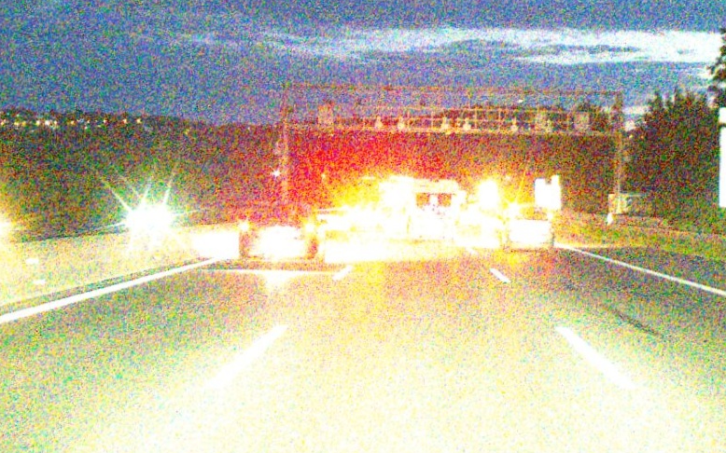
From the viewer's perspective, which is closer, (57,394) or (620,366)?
(57,394)

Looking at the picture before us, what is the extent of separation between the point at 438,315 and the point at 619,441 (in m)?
10.8

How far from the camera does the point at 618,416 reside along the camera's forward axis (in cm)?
1082

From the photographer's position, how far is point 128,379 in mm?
12843

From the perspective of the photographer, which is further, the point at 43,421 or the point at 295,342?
the point at 295,342

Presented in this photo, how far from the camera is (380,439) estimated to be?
9.86 metres

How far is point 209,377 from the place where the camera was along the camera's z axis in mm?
13019

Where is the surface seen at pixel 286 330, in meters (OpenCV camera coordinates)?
(-0.90, 1.18, 17.92)

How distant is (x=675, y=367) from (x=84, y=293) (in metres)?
12.4

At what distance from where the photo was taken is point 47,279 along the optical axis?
2408cm

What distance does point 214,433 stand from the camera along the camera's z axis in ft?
32.7

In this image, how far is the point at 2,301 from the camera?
21.2m

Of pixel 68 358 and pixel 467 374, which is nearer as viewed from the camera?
pixel 467 374

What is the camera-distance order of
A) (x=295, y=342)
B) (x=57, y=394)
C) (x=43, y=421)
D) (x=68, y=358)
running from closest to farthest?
(x=43, y=421) → (x=57, y=394) → (x=68, y=358) → (x=295, y=342)

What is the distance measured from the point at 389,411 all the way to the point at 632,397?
6.90 feet

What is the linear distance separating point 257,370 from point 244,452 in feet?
14.3

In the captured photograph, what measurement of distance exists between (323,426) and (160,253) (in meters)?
24.8

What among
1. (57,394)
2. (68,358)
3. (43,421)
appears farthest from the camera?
(68,358)

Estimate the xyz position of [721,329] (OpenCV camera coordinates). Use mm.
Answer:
(4441, 1212, 18435)

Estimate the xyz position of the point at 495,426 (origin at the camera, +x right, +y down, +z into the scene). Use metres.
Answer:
(0.92, 1.31, 10.37)

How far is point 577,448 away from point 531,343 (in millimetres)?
7150

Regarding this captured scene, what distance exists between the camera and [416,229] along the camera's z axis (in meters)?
56.4

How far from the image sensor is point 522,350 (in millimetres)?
15479
